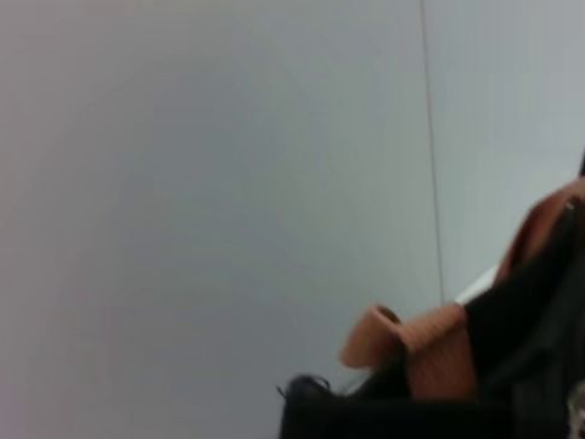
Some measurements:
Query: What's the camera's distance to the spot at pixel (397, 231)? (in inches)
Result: 22.2in.
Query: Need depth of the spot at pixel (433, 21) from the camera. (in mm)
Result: 546mm.
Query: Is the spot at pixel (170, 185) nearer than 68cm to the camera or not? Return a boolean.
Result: True
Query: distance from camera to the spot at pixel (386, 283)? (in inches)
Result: 22.2in.
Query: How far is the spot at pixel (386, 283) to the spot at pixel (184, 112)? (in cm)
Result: 24.6cm.
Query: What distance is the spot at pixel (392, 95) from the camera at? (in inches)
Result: 20.6in.
